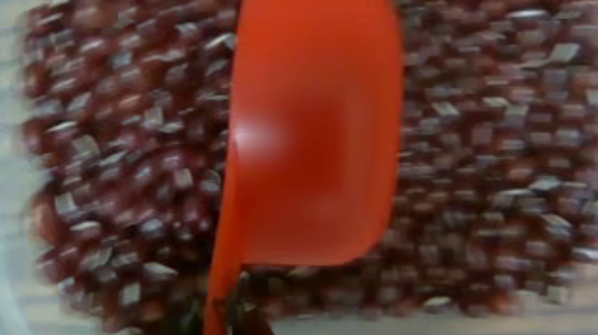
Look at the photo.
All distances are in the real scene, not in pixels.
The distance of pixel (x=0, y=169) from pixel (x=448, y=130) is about 12.7 centimeters.
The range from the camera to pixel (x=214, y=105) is 13.8 centimeters.
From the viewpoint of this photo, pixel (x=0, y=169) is 17.4 centimeters away.
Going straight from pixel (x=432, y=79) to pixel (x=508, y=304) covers 5.6 centimeters.
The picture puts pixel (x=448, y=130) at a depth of 14.9 centimeters.
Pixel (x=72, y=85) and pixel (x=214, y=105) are 3.3 centimeters apart.
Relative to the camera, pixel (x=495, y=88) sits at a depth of 14.8 centimeters.
